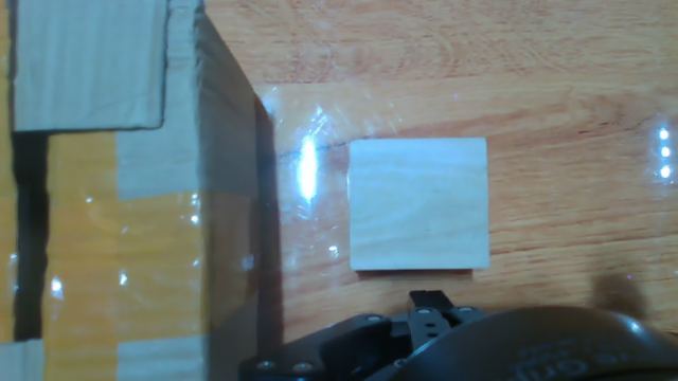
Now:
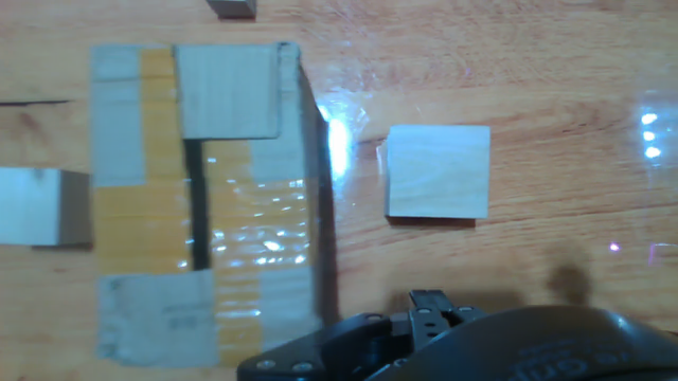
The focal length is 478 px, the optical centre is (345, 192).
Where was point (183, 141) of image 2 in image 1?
[13, 135]
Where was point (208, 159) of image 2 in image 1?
[53, 163]
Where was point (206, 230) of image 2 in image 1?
[42, 277]
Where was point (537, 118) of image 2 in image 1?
[545, 115]
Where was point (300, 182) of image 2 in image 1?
[193, 198]
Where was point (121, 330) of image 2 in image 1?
out of view
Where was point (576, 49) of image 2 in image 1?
[592, 28]
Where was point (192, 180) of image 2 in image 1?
[23, 195]
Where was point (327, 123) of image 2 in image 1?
[274, 123]
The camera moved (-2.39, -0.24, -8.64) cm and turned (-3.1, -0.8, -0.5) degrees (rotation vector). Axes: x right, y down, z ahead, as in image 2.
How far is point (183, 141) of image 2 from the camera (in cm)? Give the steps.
In image 1: (13, 135)
Lens distortion: small
With the camera's turn undone = (13, 135) rotated by (3.1, 0.8, 0.5) degrees = (21, 106)
Shift in x = 21 - 183 = -162 px
Pixels from centre = 21 - 345 = -324 px
Depth = (focal length · move right - pixels from centre · move ahead) / shift = (478 · (-2.39) - (-324) · (-8.64)) / (-162) = (-1142.42 - 2799.36) / (-162) = -3941.78 / (-162) = 24.3 cm
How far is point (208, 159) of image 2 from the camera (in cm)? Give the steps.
In image 1: (53, 163)
Lens distortion: small
With the camera's turn undone = (53, 163) rotated by (3.1, 0.8, 0.5) degrees = (61, 135)
Shift in x = 61 - 208 = -147 px
Pixels from centre = 61 - 345 = -284 px
Depth = (focal length · move right - pixels from centre · move ahead) / shift = (478 · (-2.39) - (-284) · (-8.64)) / (-147) = (-1142.42 - 2453.76) / (-147) = -3596.18 / (-147) = 24.5 cm
